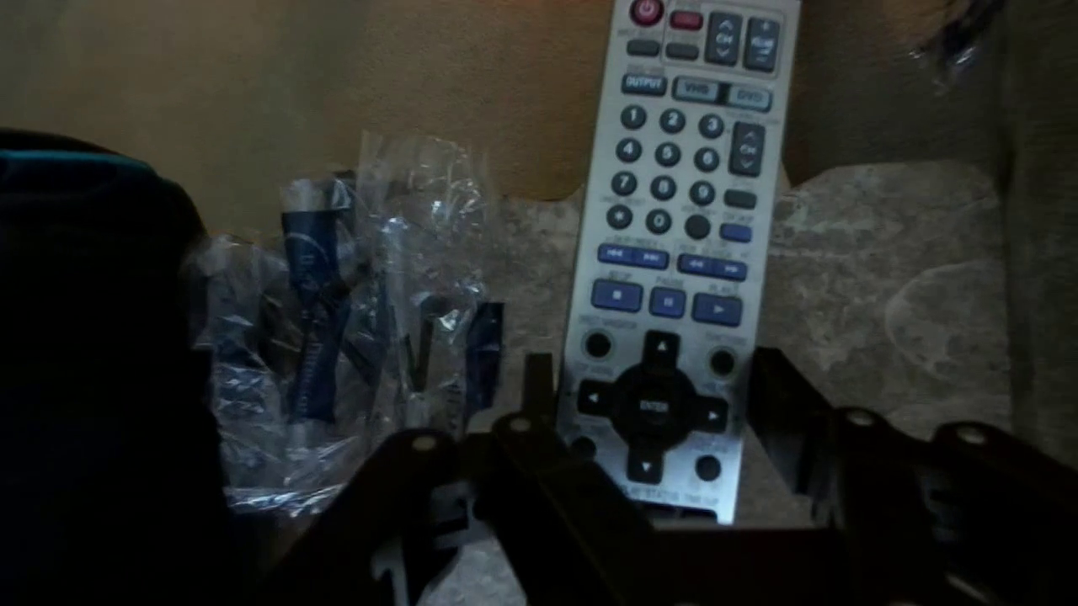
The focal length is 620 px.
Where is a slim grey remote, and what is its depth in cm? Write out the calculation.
Position in the image: (674, 252)
Edges: (579, 238), (765, 263)
Apparent size = √((765 − 579)² + (263 − 238)²) = 188 px
Actual size ≈ 4.9 cm
Depth = focal length × actual size ÷ apparent size = 620 × 4.9 ÷ 188 = 16.2 cm
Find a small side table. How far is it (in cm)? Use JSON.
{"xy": [919, 287], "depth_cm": 25.0}
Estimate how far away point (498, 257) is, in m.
0.323
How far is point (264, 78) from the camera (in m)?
1.243
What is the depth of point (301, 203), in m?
0.326
